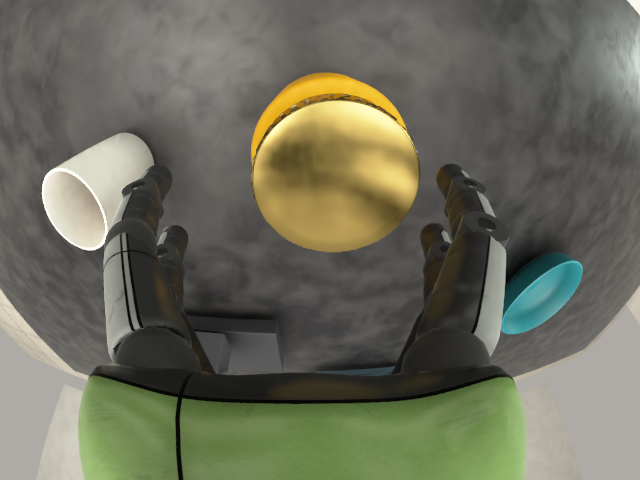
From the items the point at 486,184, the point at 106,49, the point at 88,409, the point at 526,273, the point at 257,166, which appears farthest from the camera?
the point at 526,273

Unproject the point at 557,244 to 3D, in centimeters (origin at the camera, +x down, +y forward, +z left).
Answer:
(0.6, 28.4, -34.0)

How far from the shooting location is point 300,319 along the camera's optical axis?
1.118 feet

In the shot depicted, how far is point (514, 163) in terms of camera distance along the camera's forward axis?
21.4cm

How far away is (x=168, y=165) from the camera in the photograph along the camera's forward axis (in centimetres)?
20.7

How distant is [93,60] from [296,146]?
0.218 m

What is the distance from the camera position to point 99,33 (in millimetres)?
123

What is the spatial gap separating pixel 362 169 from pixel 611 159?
389 millimetres

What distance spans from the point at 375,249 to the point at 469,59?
0.200 m

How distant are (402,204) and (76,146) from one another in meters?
0.295

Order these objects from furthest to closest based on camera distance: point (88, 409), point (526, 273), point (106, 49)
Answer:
point (526, 273) > point (106, 49) > point (88, 409)

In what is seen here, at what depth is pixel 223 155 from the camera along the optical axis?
20.6 centimetres

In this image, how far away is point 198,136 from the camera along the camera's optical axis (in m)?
0.194

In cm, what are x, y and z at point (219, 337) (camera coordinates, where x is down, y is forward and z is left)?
(11.2, 28.5, 11.6)

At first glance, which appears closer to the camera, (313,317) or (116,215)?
(116,215)

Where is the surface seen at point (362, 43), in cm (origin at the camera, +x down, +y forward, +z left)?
(-14.0, 15.7, -3.0)

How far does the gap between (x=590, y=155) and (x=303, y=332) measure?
449 mm

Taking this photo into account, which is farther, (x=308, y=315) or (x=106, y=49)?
(x=308, y=315)

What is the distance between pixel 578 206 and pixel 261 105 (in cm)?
39.9

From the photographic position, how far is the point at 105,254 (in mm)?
62

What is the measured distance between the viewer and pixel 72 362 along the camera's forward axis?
50.7cm

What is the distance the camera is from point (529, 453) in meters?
2.760

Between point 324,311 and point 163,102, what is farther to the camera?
point 324,311
